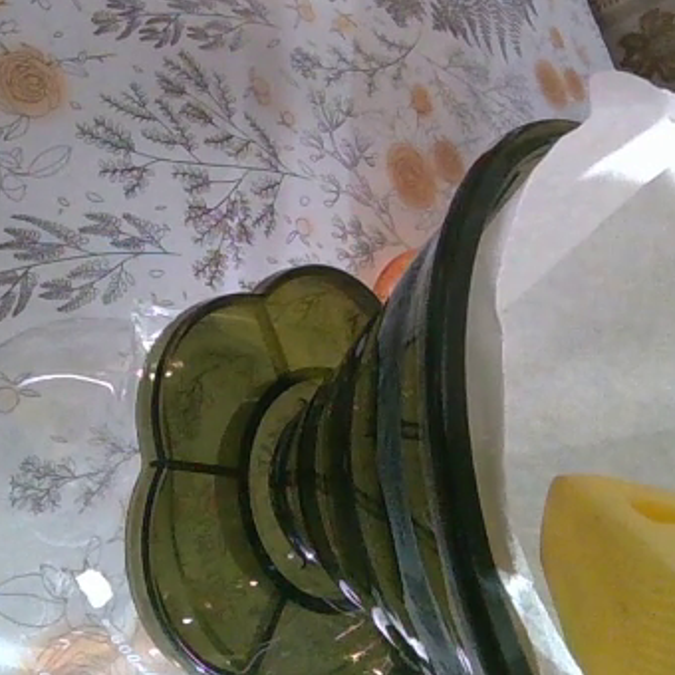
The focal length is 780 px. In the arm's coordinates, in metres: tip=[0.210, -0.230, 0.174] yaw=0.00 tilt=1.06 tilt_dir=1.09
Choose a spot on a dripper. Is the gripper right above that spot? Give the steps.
Dripper: pixel (386, 511)
Going straight down, the gripper lands at: (247, 514)
Gap right in the image ≈ 0.013 m
Gap up in the image ≈ 0.000 m
Image right, in the arm's axes = (cos(yaw), sin(yaw)) = (cos(0.00), sin(0.00)) = (1.000, 0.000)
Image up, in the arm's axes = (-sin(yaw), cos(yaw)) = (0.000, 1.000)
Move = gap right × image right + gap up × image up = 0.013 × (1.000, 0.000) + 0.000 × (0.000, 1.000) = (0.013, 0.000) m
Goal = tip + move = (0.210, -0.230) + (0.013, 0.000) = (0.223, -0.230) m
Length of the move = √(0.013² + 0.000²) = 0.013 m
Lined up (within 0.02 m)? 0.013 < 0.02, so yes
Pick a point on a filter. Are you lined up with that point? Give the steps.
Filter: pixel (674, 330)
Going straight down, the gripper lands at: (247, 514)
Gap right in the image ≈ 0.067 m
Gap up in the image ≈ 0.029 m
Image right, in the arm's axes = (cos(yaw), sin(yaw)) = (cos(0.00), sin(0.00)) = (1.000, 0.000)
Image up, in the arm's axes = (-sin(yaw), cos(yaw)) = (0.000, 1.000)
Move = gap right × image right + gap up × image up = 0.067 × (1.000, 0.000) + 0.029 × (0.000, 1.000) = (0.067, 0.029) m
Goal = tip + move = (0.210, -0.230) + (0.067, 0.029) = (0.277, -0.201) m
Length of the move = √(0.067² + 0.029²) = 0.073 m
Lined up (within 0.02 m)? 0.073 ≥ 0.02, so no
